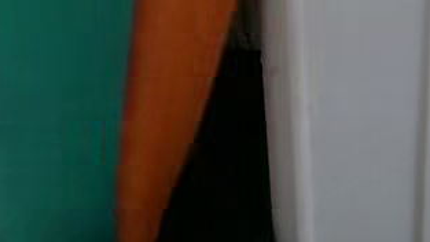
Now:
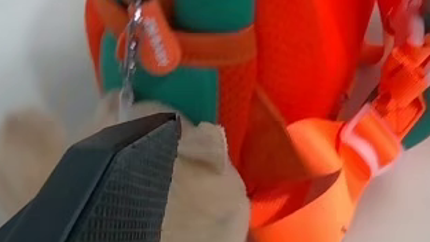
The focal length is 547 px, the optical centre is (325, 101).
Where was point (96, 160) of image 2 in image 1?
on the gripper
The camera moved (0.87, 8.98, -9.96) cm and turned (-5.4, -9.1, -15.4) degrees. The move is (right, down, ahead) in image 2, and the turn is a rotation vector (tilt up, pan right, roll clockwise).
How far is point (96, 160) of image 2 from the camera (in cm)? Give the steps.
In image 1: it moves with the camera, so can't triangulate
Depth ≈ 7.5 cm
